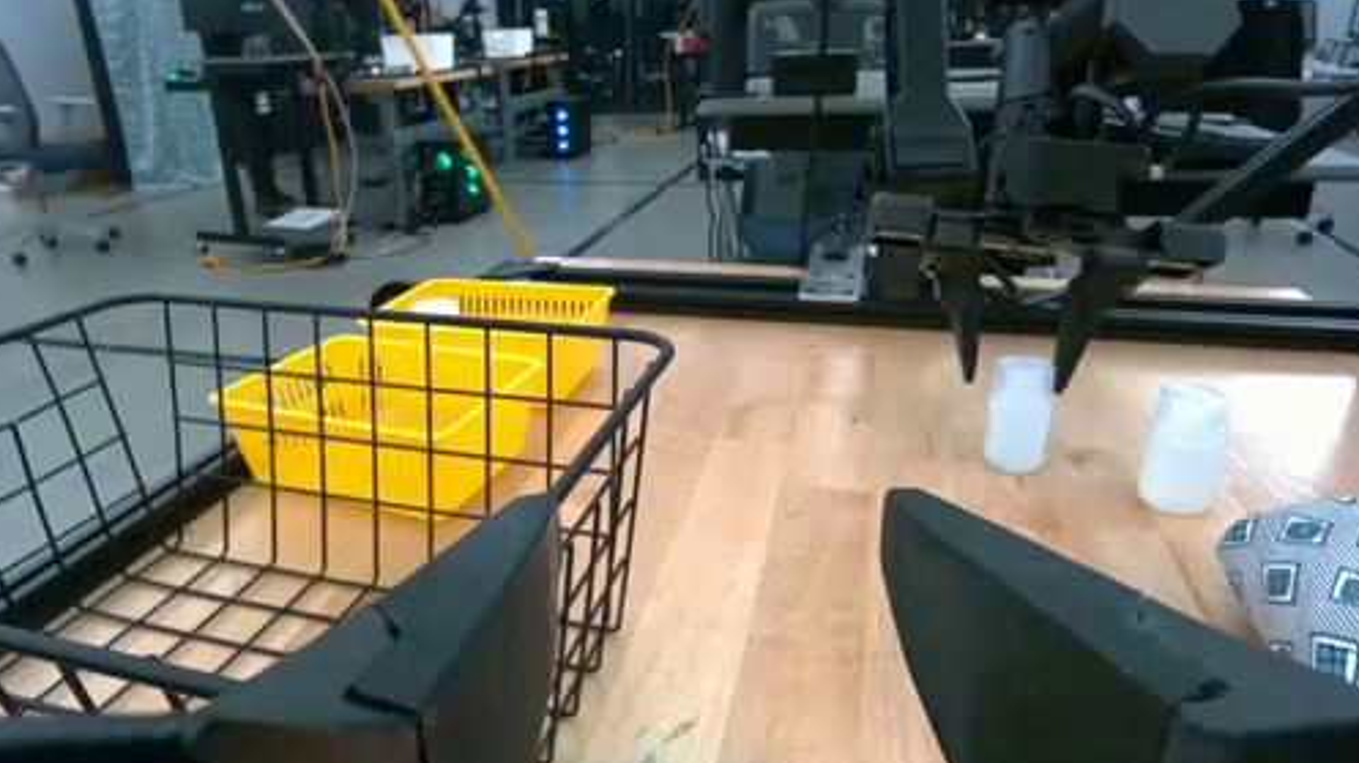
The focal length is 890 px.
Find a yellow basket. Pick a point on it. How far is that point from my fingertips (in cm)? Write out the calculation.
Where the fingertips would meet: at (723, 517), depth ≈ 11.0 cm
Yellow basket: at (455, 449), depth ≈ 46.6 cm
Ahead = object depth - fingertip depth = 46.6 - 11.0 = 35.6 cm
Right of the fingertips ≈ -10.8 cm
Down from the fingertips ≈ 2.7 cm
Straight-line distance = √(ahead² + right² + down²) = √(35.6² + (-10.8)² + 2.7²) = 37.3 cm
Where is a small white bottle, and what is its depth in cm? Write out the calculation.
Pixel: (1021, 400)
Opposite edges: (1016, 472), (1024, 358)
Span in pixels = √((1024 - 1016)² + (472 - 358)²) = 114 px
True span ≈ 6.6 cm
Distance = focal length × true span / span in pixels = 890 × 6.6 / 114 = 51.5 cm
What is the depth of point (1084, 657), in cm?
6.6
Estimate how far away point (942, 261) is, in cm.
49.0
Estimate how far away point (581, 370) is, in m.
0.627
